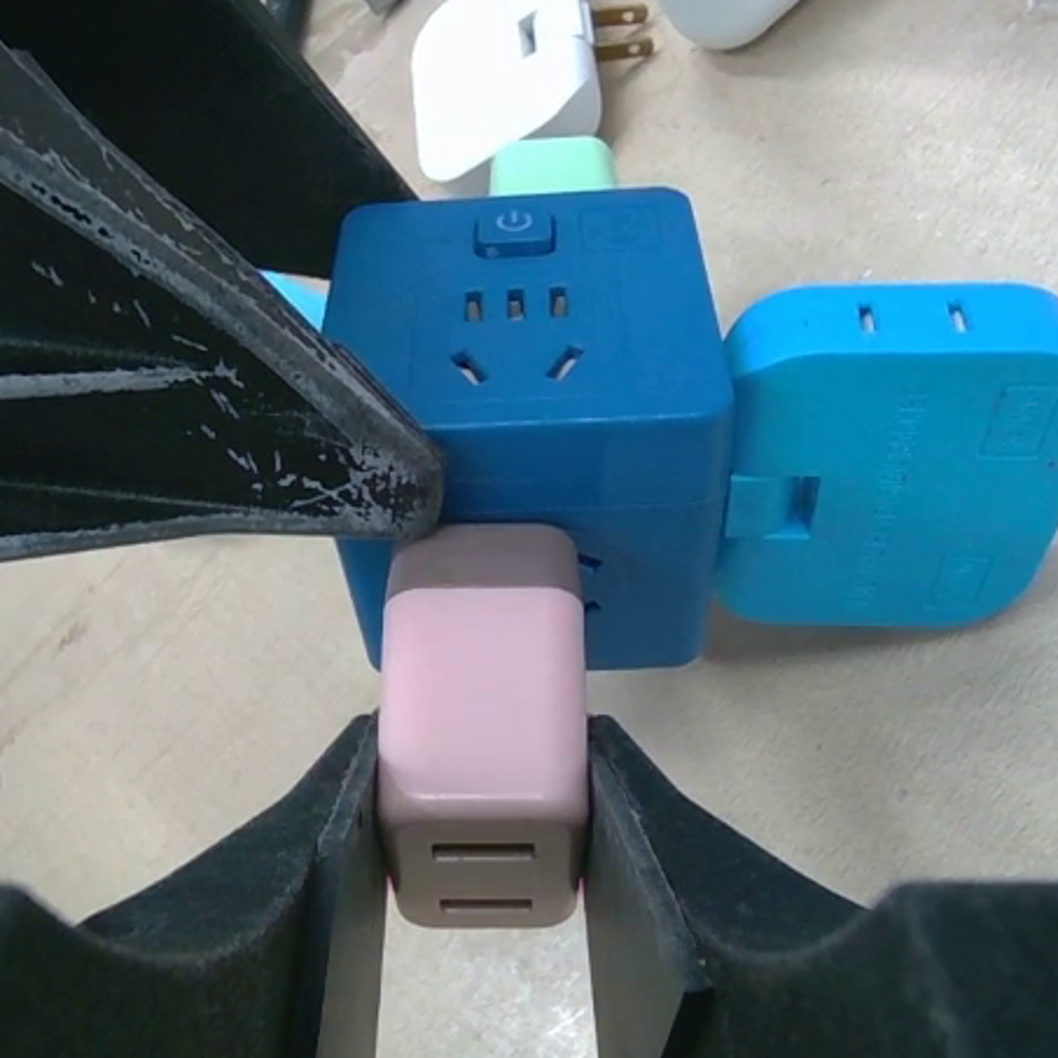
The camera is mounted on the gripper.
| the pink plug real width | 25 mm |
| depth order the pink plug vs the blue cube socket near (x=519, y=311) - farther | The blue cube socket |
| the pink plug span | 53 mm |
